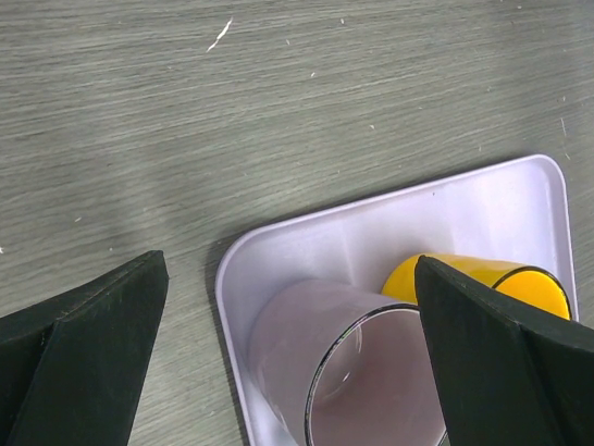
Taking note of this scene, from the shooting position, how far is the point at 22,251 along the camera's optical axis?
0.673 ft

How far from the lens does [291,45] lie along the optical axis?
0.847ft

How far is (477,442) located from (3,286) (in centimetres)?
21.1

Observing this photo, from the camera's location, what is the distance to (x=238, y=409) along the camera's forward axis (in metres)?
0.26

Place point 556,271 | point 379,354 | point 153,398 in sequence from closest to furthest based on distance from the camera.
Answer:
point 153,398, point 379,354, point 556,271

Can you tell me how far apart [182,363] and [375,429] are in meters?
0.11

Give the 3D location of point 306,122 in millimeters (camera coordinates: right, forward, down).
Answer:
(6, 266, -63)

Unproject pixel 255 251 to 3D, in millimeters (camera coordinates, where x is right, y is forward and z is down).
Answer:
(-25, 253, 17)

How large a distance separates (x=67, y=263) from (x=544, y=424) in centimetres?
21.2

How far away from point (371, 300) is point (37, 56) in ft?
0.65

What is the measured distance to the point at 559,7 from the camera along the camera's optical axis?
14.25 inches

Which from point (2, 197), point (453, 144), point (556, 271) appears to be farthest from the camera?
point (556, 271)

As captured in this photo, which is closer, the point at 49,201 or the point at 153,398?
the point at 49,201

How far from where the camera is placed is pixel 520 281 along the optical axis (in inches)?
9.40

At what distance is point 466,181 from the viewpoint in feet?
1.06

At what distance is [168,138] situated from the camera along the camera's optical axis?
0.23m

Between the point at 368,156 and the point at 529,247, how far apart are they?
0.18 m

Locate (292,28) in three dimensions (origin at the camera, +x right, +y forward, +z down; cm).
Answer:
(-0.3, 25.7, -11.9)

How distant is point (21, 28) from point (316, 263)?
0.20 metres

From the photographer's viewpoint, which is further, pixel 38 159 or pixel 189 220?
pixel 189 220

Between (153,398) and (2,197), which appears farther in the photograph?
(153,398)

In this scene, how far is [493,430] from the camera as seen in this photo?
0.303 ft

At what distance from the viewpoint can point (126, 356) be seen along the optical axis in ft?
0.37
